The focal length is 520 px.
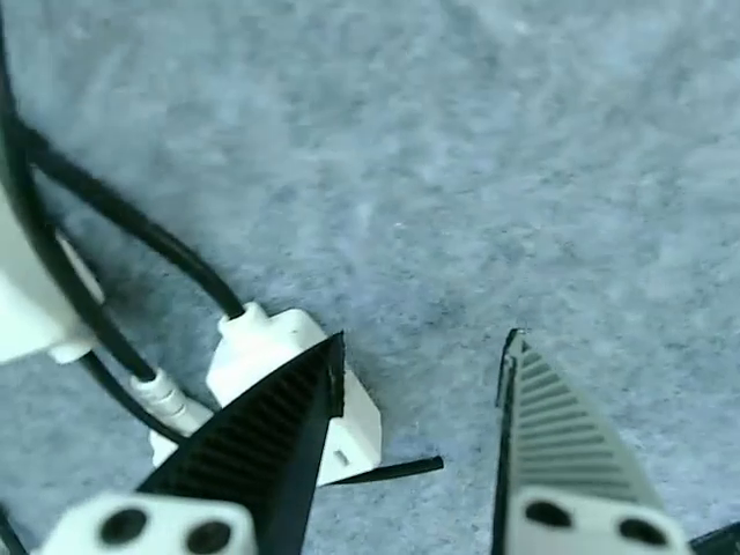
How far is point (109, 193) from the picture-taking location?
0.380 ft

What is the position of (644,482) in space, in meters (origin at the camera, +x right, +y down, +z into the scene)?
(0.043, 0.032, 0.081)

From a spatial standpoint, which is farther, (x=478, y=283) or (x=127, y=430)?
(x=127, y=430)

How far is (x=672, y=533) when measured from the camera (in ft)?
0.233

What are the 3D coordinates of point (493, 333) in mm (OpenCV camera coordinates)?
(35, 16, 146)

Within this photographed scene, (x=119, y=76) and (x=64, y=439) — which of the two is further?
(x=64, y=439)

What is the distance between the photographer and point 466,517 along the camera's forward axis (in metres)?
0.206

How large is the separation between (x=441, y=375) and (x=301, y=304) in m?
0.049

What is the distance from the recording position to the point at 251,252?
0.420 feet

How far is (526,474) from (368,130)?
2.86 inches

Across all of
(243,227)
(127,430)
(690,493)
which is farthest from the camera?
(690,493)

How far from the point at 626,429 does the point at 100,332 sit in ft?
0.529

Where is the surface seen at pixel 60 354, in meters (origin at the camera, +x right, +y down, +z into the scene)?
(-0.073, 0.018, 0.123)

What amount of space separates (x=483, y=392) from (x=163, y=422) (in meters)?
0.098

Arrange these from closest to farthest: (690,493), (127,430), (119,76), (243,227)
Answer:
(119,76), (243,227), (127,430), (690,493)

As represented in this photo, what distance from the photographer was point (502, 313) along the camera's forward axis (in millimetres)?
142

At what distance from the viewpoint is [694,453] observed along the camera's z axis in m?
0.183

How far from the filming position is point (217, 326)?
0.142m

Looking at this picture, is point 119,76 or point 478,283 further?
point 478,283

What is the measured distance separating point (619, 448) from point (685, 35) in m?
0.079

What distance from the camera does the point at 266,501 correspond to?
83 millimetres

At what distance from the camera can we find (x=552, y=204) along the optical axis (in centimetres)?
12.2

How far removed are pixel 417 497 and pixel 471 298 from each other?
9.6 centimetres
